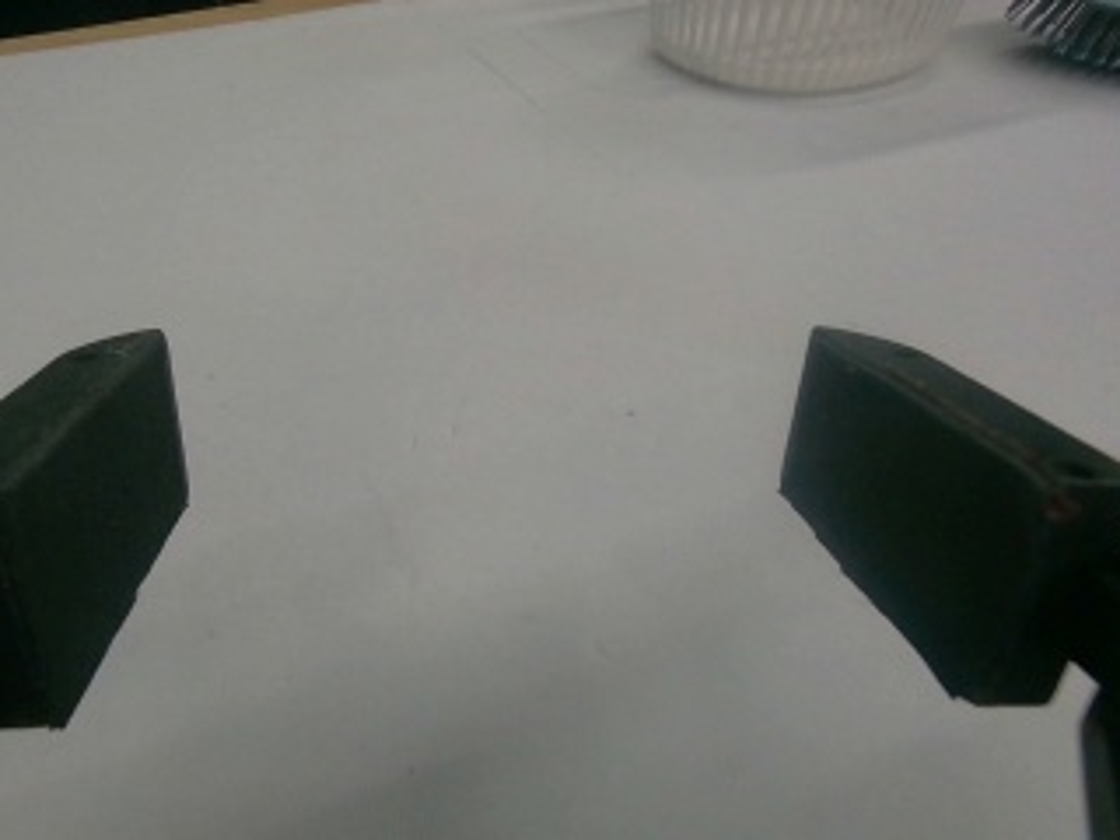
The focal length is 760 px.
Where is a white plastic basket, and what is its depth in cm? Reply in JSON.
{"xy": [775, 43], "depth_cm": 28.9}
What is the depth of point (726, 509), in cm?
16.0
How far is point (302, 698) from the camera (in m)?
0.131
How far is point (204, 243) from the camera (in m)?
0.236
